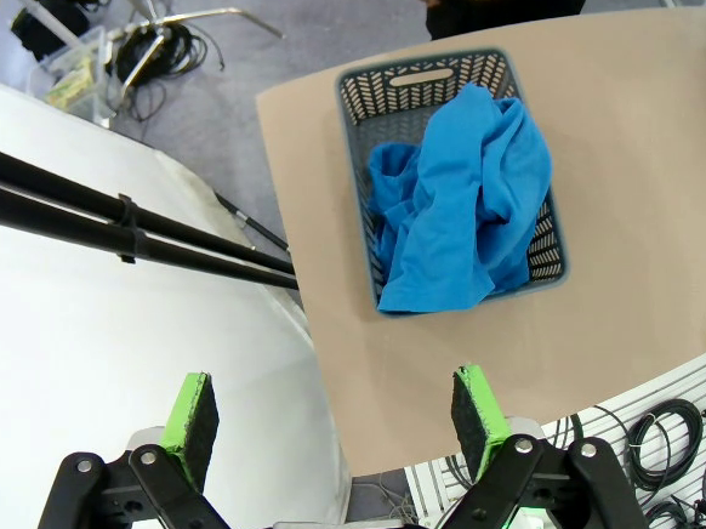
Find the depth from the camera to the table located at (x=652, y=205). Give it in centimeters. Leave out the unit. 55.5
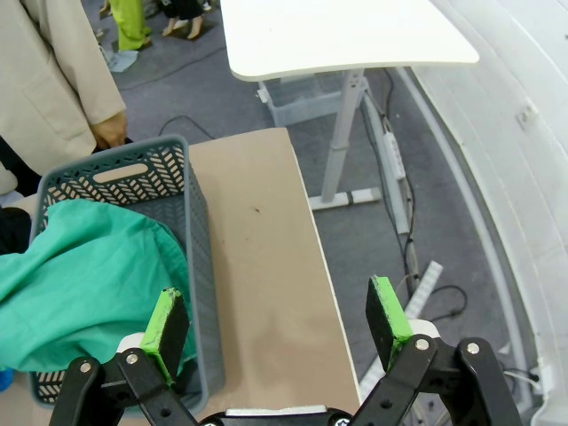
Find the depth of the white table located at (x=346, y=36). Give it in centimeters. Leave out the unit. 62.8
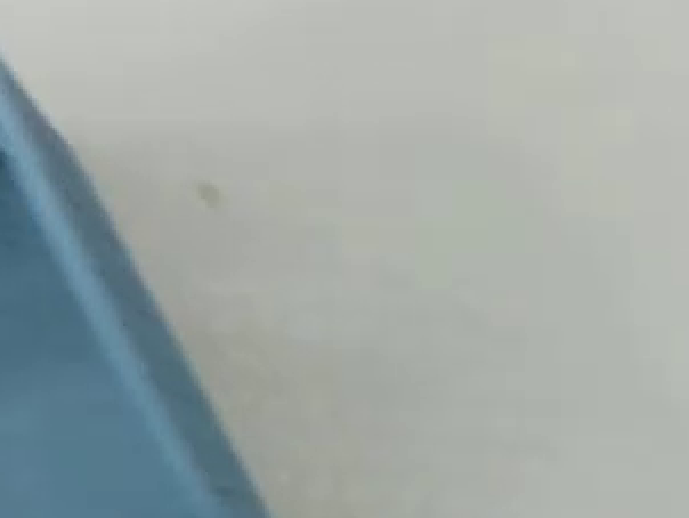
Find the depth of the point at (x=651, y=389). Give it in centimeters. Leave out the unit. 29.0
